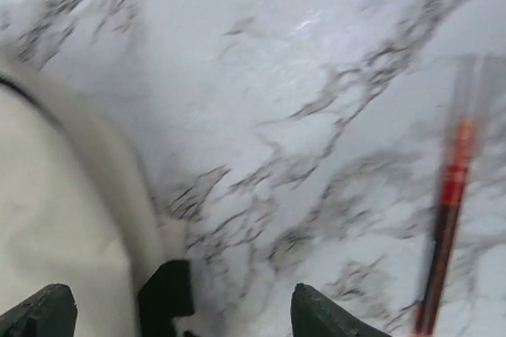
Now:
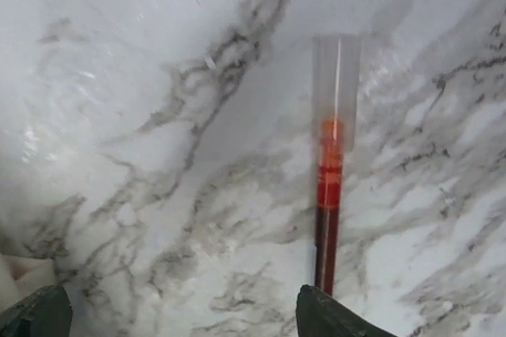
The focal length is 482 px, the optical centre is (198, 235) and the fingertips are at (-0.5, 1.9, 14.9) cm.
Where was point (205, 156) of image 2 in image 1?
[343, 147]
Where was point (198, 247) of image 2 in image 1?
[321, 231]
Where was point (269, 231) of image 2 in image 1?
[389, 225]
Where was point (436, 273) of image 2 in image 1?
out of view
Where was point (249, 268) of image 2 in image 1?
[365, 259]
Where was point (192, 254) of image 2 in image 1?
[314, 236]
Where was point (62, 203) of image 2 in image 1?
[209, 172]
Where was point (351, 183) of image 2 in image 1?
[473, 189]
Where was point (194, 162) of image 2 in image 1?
[332, 151]
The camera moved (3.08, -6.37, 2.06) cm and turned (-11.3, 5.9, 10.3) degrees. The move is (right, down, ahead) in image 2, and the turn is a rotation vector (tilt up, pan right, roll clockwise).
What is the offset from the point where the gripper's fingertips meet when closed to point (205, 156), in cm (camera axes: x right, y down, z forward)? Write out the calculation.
Match in image 1: (343, 147)
Lens distortion: small
Corrected for the turn = (343, 147) rotated by (11.3, -5.9, -10.3) degrees = (270, 26)
Disparity in y = 26 - 156 = -130 px
Pixels from centre = 26 - 235 = -209 px
Depth = (focal length * move down - pixels from centre * move ahead) / disparity = (482 * (-6.37) - (-209) * 2.06) / (-130) = (-3070.34 - (-430.54)) / (-130) = -2639.8 / (-130) = 20.3 cm
Right of the camera = (x - centre x) * depth / focal length = (205 - 198) * 20.3 / 482 = 0.3 cm
Down from the camera = (y - centre y) * depth / focal length = (156 - 235) * 20.3 / 482 = -3.3 cm
Offset = (right, down, depth) - fingertips = (0.3, -3.3, 20.3) - (-0.5, 1.9, 14.9) = (0.8, -5.2, 5.4) cm
Between the fingers? no
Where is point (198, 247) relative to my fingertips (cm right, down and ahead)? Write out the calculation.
Match in image 1: (321, 231)
Lens distortion: small
Corrected for the turn = (321, 231) rotated by (11.3, -5.9, -10.3) degrees = (261, 118)
Disparity in y = 118 - 247 = -129 px
Pixels from centre = 118 - 235 = -117 px
Depth = (focal length * move down - pixels from centre * move ahead) / disparity = (482 * (-6.37) - (-117) * 2.06) / (-129) = (-3070.34 - (-241.02)) / (-129) = -2829.32 / (-129) = 21.9 cm
Right of the camera = (x - centre x) * depth / focal length = (198 - 198) * 21.9 / 482 = 0.0 cm
Down from the camera = (y - centre y) * depth / focal length = (247 - 235) * 21.9 / 482 = 0.5 cm
Offset = (right, down, depth) - fingertips = (0.0, 0.5, 21.9) - (-0.5, 1.9, 14.9) = (0.5, -1.4, 7.0) cm
Between the fingers? no
